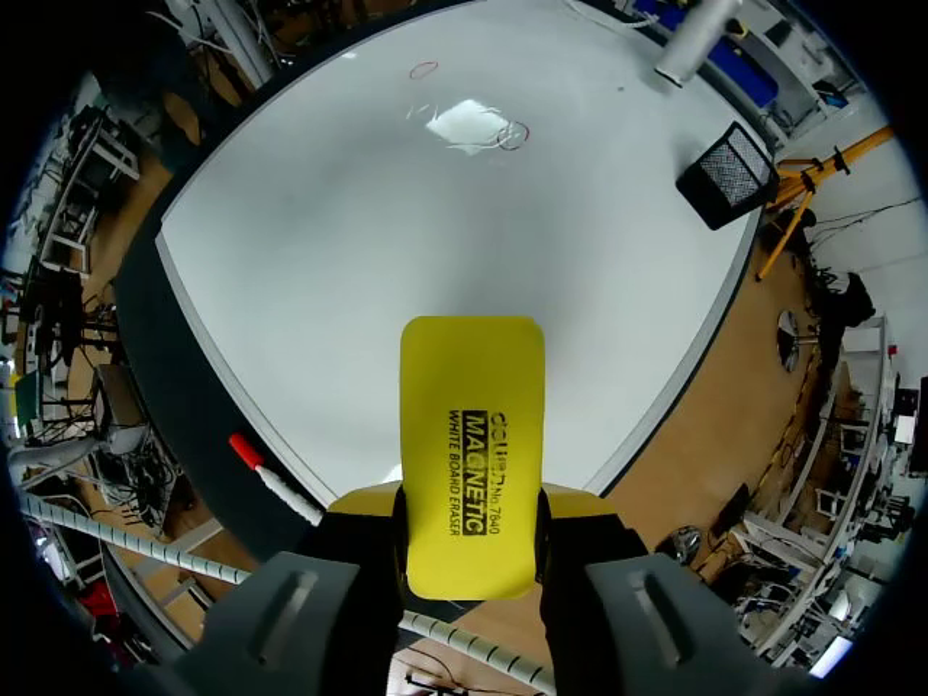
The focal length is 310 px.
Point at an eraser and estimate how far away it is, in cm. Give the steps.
Pixel: (473, 450)
Edges: (400, 458), (543, 458)
Apparent size = 543 - 400 = 143 px
Actual size: about 4.6 cm
Depth = focal length * actual size / apparent size = 310 * 4.6 / 143 = 10.0 cm
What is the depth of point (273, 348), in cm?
22.0
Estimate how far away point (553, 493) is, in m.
0.09
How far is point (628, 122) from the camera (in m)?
0.24
